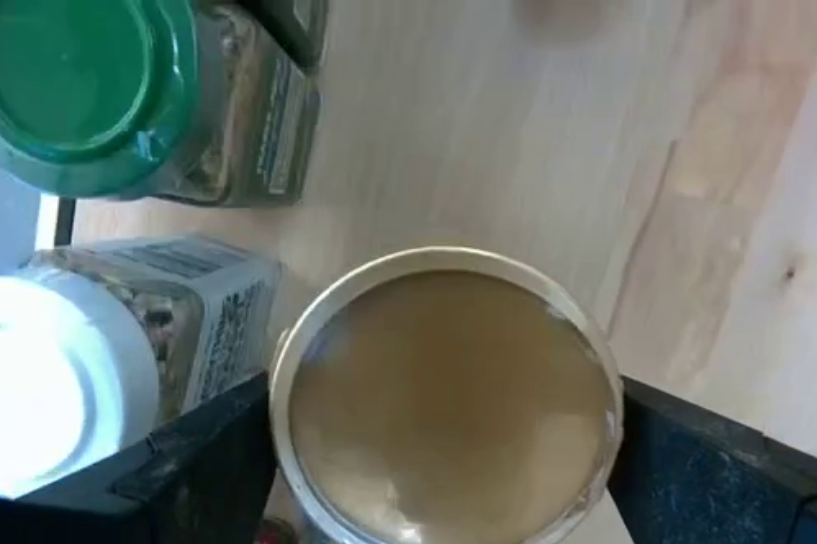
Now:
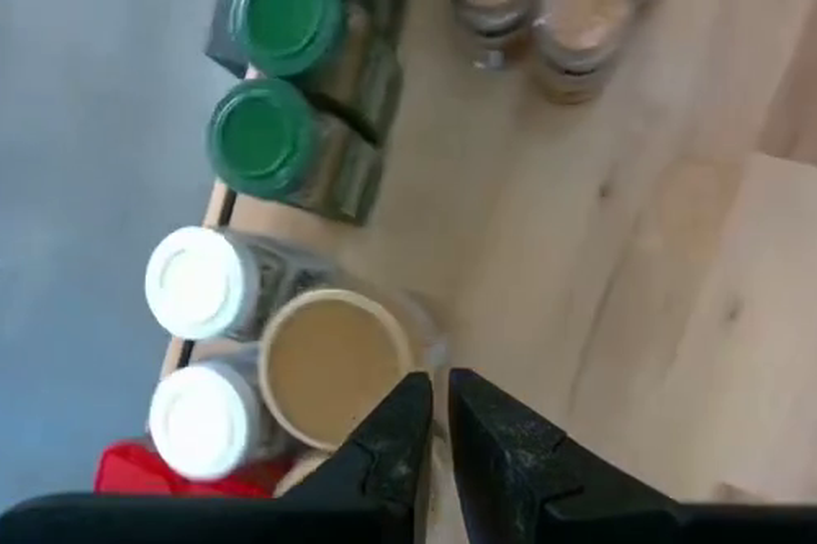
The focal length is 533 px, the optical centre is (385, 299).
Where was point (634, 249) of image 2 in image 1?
[668, 196]
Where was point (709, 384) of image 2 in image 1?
[762, 360]
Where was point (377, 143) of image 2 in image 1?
[309, 67]
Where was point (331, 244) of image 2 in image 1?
[257, 237]
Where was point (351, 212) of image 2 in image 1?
[281, 189]
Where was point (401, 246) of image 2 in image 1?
[361, 228]
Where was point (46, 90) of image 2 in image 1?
out of view
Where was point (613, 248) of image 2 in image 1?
[640, 196]
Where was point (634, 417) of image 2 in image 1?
hidden
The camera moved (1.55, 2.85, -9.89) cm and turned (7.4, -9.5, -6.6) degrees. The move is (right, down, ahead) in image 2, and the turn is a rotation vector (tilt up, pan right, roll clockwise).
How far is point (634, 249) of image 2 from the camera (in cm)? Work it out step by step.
Same point in image 1: (668, 196)
Lens distortion: small
With the camera's turn undone = (668, 196) rotated by (-7.4, 9.5, 6.6) degrees = (796, 300)
Shift in x = 796 - 634 = 162 px
Pixels from centre = 796 - 385 = 411 px
Depth = (focal length × move right - pixels from centre × move ahead) / shift = (533 × 1.55 - 411 × (-9.89)) / 162 = (826.15 - (-4064.79)) / 162 = 4890.94 / 162 = 30.2 cm
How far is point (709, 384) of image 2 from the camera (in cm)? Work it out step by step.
Same point in image 1: (762, 360)
Lens distortion: small
With the camera's turn undone = (762, 360) rotated by (-7.4, 9.5, 6.6) degrees = (913, 503)
Shift in x = 913 - 709 = 204 px
Pixels from centre = 913 - 385 = 528 px
Depth = (focal length × move right - pixels from centre × move ahead) / shift = (533 × 1.55 - 528 × (-9.89)) / 204 = (826.15 - (-5221.92)) / 204 = 6048.07 / 204 = 29.6 cm
